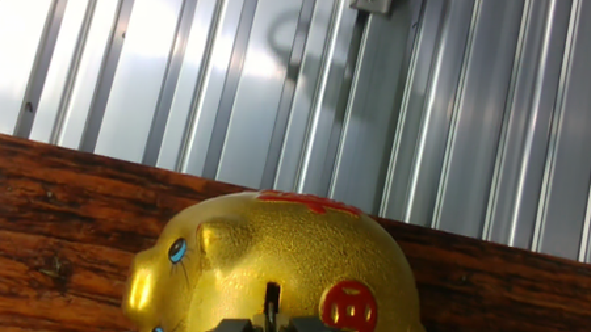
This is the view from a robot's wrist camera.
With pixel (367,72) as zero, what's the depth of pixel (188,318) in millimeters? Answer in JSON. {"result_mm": -140}
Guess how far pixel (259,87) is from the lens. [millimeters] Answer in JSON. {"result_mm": 405}
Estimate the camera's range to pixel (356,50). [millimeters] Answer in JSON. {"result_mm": 422}
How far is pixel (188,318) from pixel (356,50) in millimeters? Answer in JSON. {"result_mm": 229}
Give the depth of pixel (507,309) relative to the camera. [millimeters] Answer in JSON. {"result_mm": 425}
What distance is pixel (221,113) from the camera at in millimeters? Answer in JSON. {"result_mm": 398}
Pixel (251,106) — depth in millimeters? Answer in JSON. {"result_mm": 403}
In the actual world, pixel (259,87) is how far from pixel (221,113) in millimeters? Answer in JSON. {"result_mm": 32}
